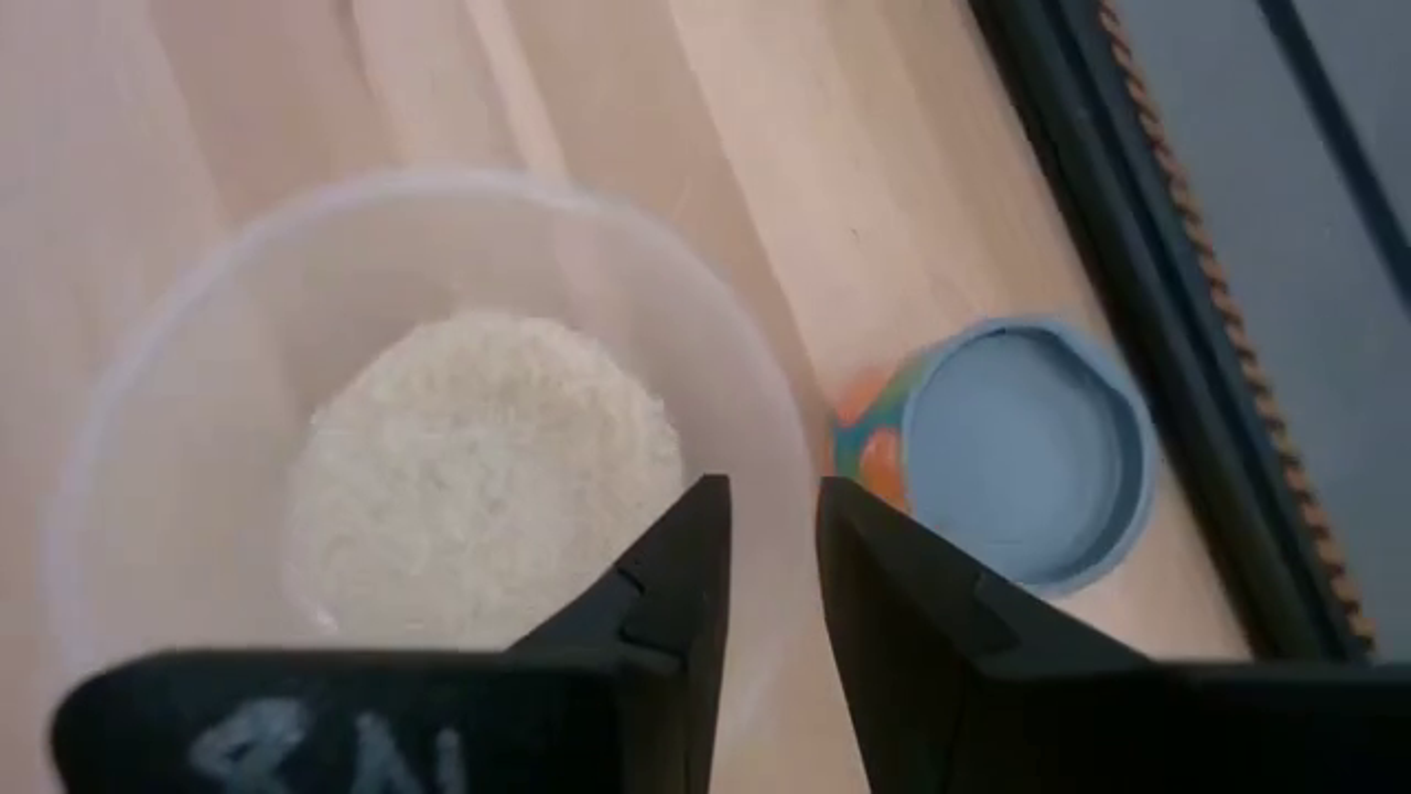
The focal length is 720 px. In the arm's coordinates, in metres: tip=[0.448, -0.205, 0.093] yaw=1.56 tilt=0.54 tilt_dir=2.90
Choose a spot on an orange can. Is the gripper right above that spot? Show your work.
Orange can: pixel (1026, 451)
Where the gripper would land: (690, 519)
Gap right in the image ≈ 0.072 m
Gap up in the image ≈ 0.016 m
Image right, in the arm's axes = (cos(yaw), sin(yaw)) = (cos(1.56), sin(1.56)) = (0.011, 1.000)
Image up, in the arm's axes = (-sin(yaw), cos(yaw)) = (-1.000, 0.011)
Move = gap right · image right + gap up · image up = 0.072 · (0.011, 1.000) + 0.016 · (-1.000, 0.011) = (-0.015, 0.072) m
Target = tip + move = (0.448, -0.205) + (-0.015, 0.072) = (0.433, -0.133) m
Length of the move = √((-0.015)² + 0.072²) = 0.074 m
Lined up (within 0.02 m)? 0.074 ≥ 0.02, so no
